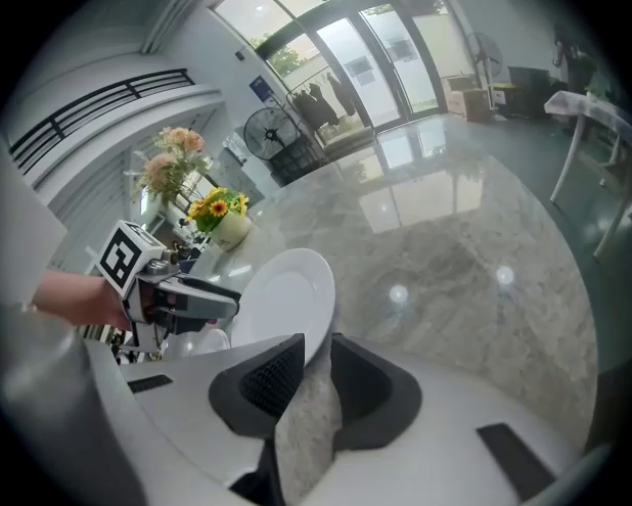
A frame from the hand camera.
Query: Check whether the surface at (278, 184) lies at a greater depth than the surface at (356, 135).
Result: Yes.
Query: Depth to the surface at (426, 198), please. Tell me briefly.
Result: Roughly 0.14 m.
Query: Compute the norm of the vector from the surface at (358, 128) to the surface at (426, 198). Answer in a sentence.
Result: I get 3.45 m.
Query: Find the depth of the surface at (249, 214). Tell me briefly.
Result: About 0.57 m from the camera.
Query: Estimate the real-world distance between the surface at (249, 214) and the surface at (278, 184). Tell me briefly.
Result: approx 2.95 m
Query: Where along the depth axis is the surface at (244, 171), counting from the camera? Answer in a sentence.
Result: Its depth is about 2.96 m.
Query: Of the surface at (358, 128) and the surface at (249, 321), which has the smaller depth? Tell me briefly.
Result: The surface at (249, 321), by the look of it.
